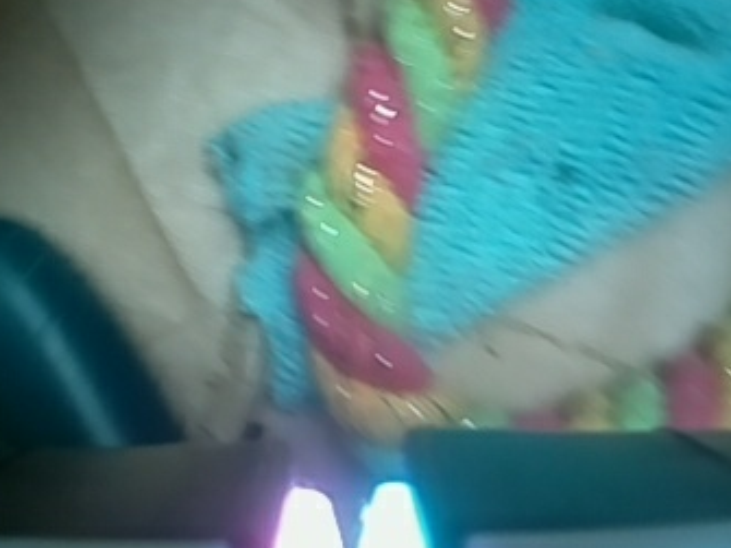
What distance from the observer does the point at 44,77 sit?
0.121m

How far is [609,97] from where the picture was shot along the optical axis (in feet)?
0.368

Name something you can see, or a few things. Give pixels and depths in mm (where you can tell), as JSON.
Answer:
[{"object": "plastic pickle", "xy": [33, 337]}, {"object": "light teal cloth", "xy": [638, 77], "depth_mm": 113}, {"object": "multicoloured twisted rope", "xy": [387, 173]}]

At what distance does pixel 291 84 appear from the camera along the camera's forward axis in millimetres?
125

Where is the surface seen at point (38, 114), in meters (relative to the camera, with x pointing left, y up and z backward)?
(0.057, 0.028, -0.121)

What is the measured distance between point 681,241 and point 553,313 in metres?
0.025

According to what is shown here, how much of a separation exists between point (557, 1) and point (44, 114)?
8.9cm

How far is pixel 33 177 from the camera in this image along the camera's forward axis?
0.397 ft

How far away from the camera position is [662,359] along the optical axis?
4.90 inches

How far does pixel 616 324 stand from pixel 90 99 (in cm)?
9.8

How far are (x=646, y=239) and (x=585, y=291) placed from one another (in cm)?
1.3

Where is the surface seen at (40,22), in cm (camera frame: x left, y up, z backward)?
(5.7, 4.4, -12.1)

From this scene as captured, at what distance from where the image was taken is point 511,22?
0.114 meters

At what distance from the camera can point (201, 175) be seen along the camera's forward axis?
0.123m

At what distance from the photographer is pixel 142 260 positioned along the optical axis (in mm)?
123
